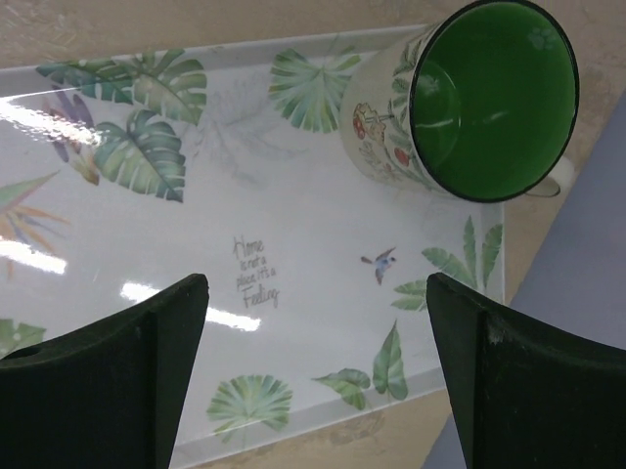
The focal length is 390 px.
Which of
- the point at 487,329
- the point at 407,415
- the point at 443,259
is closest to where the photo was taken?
the point at 487,329

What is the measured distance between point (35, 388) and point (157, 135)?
0.228 m

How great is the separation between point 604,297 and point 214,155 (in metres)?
0.345

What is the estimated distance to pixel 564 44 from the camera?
19.9cm

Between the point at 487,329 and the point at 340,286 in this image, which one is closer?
the point at 487,329

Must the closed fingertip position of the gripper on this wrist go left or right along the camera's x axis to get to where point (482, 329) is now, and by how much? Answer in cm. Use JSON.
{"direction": "right", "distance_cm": 4.4}

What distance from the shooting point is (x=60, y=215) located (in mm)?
255

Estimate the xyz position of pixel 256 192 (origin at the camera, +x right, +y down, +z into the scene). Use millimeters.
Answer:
(-46, -34, 282)

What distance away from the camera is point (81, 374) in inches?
2.81

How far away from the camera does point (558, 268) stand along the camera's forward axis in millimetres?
373

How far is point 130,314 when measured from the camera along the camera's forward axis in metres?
0.102

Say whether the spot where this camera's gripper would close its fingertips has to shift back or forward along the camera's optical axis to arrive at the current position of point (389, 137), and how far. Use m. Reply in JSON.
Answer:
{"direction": "forward", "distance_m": 0.059}

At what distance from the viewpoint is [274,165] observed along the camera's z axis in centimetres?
28.1

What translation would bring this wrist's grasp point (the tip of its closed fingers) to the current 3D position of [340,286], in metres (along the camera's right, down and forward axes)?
(0.019, 0.023, 0.168)

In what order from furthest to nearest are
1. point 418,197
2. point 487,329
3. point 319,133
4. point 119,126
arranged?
point 418,197, point 319,133, point 119,126, point 487,329

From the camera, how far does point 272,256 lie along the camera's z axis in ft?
0.973

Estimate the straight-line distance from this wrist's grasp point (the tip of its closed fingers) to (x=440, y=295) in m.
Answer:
0.046

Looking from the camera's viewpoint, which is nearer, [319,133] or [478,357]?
[478,357]

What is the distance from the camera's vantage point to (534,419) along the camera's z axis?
0.248ft

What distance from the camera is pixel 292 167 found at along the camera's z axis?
28.5 centimetres

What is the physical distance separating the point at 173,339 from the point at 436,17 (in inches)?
11.63

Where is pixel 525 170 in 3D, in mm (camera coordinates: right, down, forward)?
(119, -40, 220)

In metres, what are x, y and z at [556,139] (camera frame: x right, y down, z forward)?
(0.132, -0.056, 0.213)

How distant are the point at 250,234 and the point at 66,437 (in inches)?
8.80

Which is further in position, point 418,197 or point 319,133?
point 418,197

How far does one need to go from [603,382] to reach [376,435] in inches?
14.20

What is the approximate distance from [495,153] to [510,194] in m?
0.049
